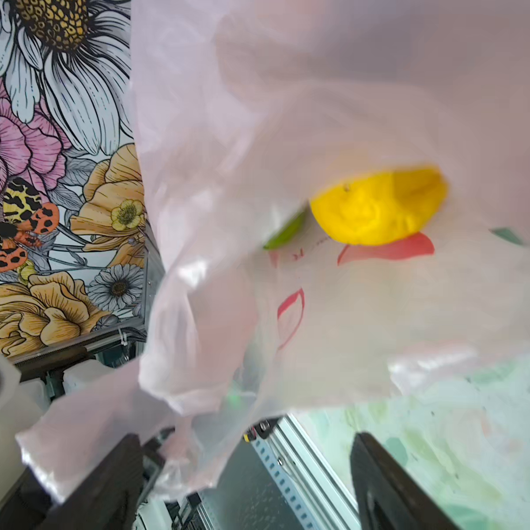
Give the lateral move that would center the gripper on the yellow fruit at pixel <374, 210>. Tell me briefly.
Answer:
Measured left/right from the fingertips, the yellow fruit at pixel <374, 210> sits 6.4 cm right.
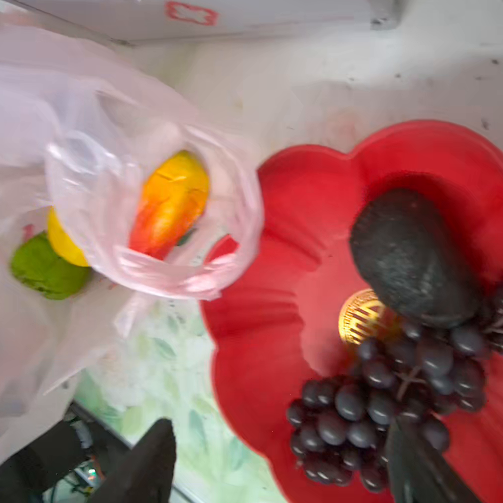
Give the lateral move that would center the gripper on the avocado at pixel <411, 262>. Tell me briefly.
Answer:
Measured left/right from the fingertips, the avocado at pixel <411, 262> sits 6.4 cm right.
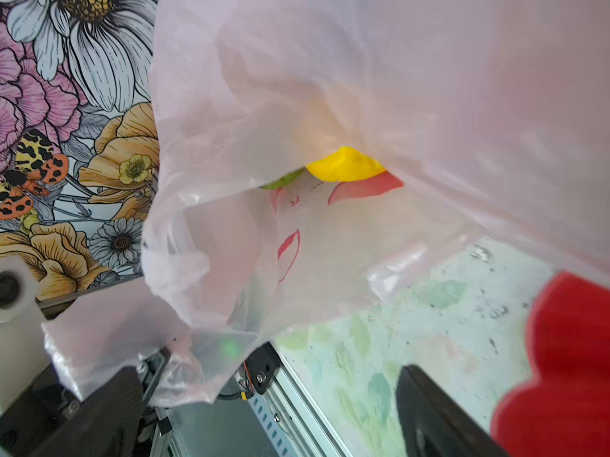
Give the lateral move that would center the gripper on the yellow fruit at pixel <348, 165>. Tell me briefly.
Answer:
Measured left/right from the fingertips, the yellow fruit at pixel <348, 165> sits 4.9 cm right.
